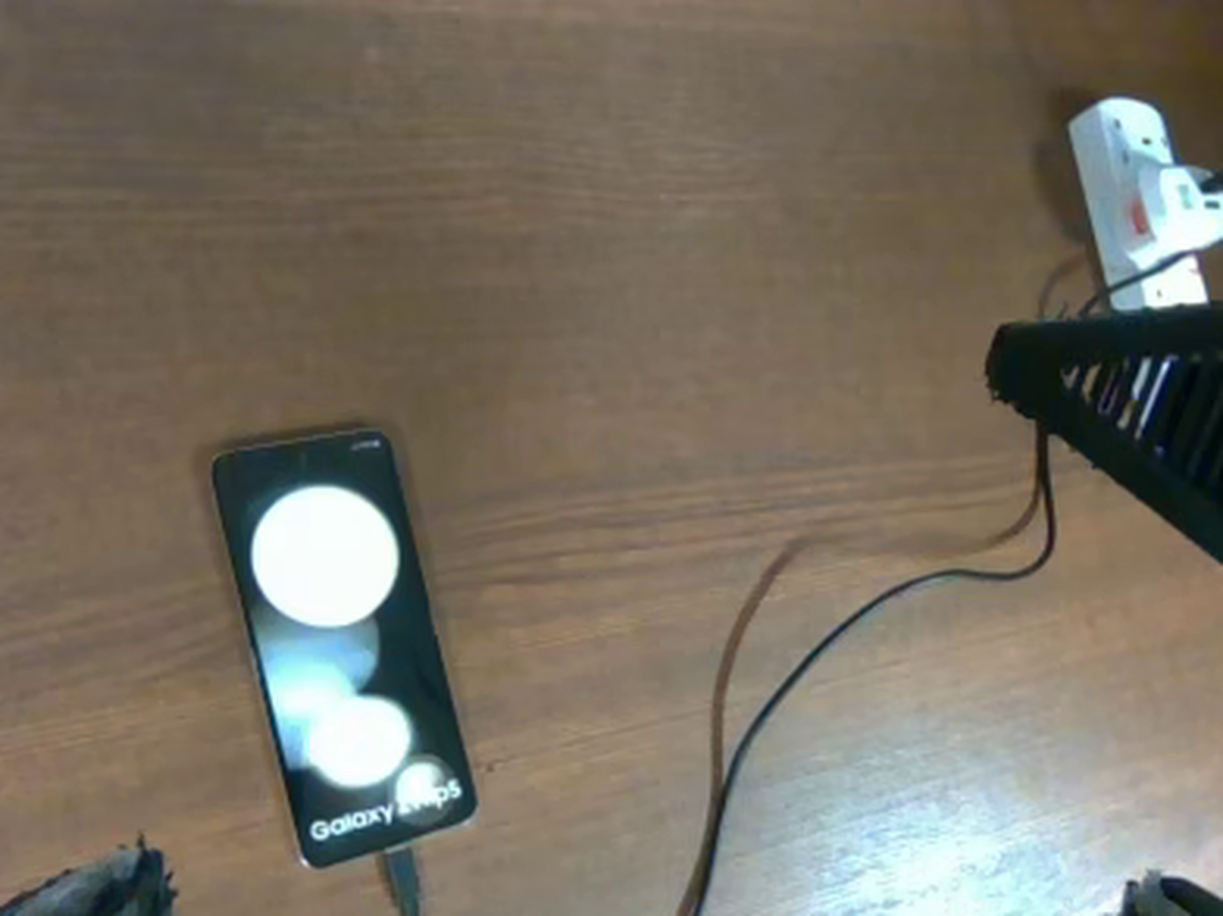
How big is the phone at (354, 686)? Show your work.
Physical span ≈ 16.4 cm
Edge pixels: (297, 441), (392, 846)
Span in pixels = √((392 − 297)² + (846 − 441)²) = 416 px
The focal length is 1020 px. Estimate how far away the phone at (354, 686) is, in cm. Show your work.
Distance = focal length × physical span / span in pixels = 1020 × 16.4 / 416 = 40.2 cm
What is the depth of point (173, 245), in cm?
40.1
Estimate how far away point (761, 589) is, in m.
0.49
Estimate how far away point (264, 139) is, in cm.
42.2
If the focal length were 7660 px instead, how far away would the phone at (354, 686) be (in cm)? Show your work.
Distance = focal length × physical span / span in pixels = 7660 × 16.4 / 416 = 302.0 cm
